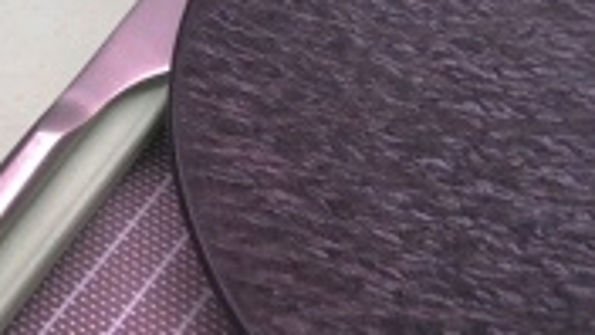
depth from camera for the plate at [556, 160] Roughly 18.1 cm.
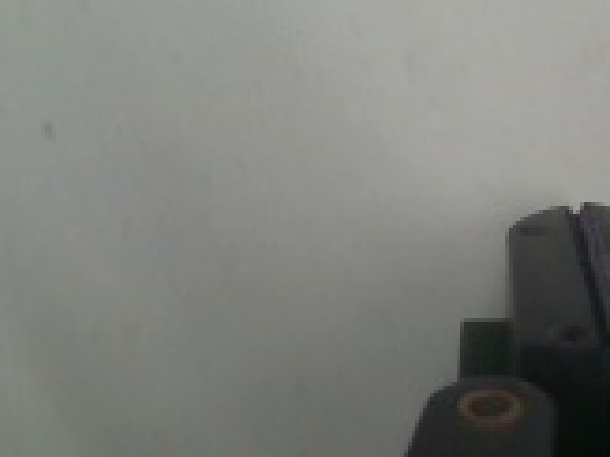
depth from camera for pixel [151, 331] Roughly 12.2 cm.
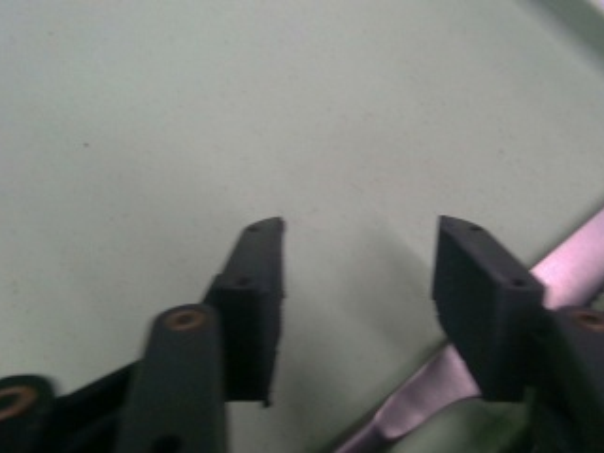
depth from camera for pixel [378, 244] Roughly 13.1 cm.
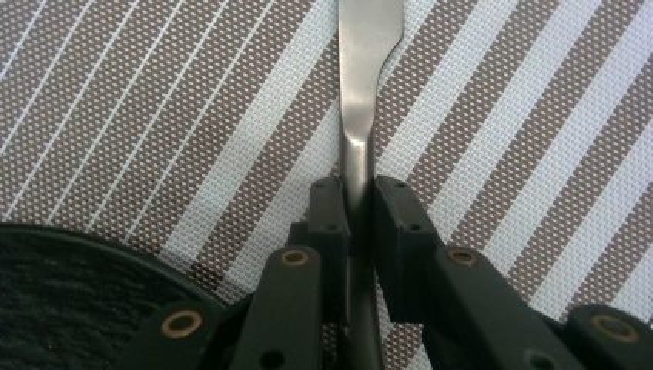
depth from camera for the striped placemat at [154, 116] Roughly 11.1 cm.
